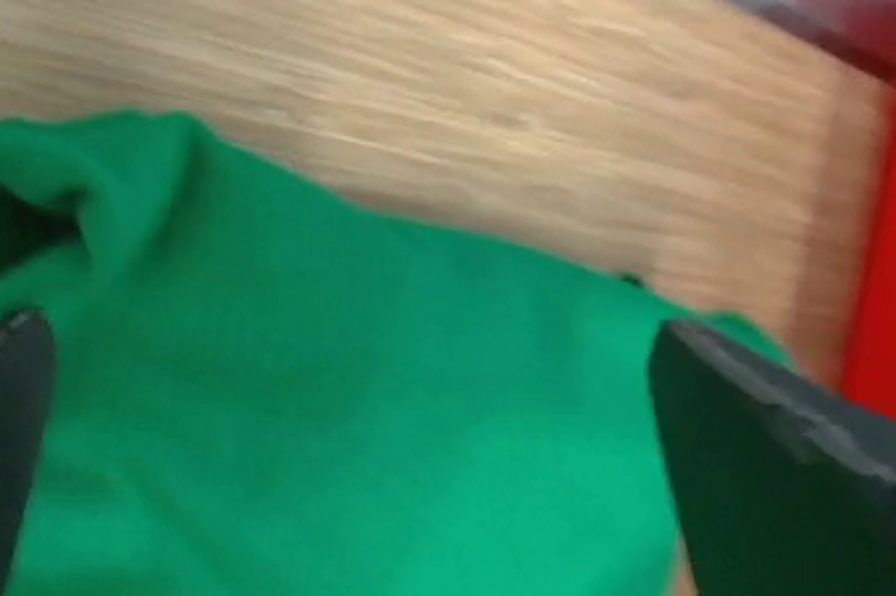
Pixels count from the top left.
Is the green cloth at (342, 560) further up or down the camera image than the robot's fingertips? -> Down.
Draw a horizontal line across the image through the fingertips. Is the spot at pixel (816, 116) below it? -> No.
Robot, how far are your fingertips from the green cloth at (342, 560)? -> 6.6 cm.
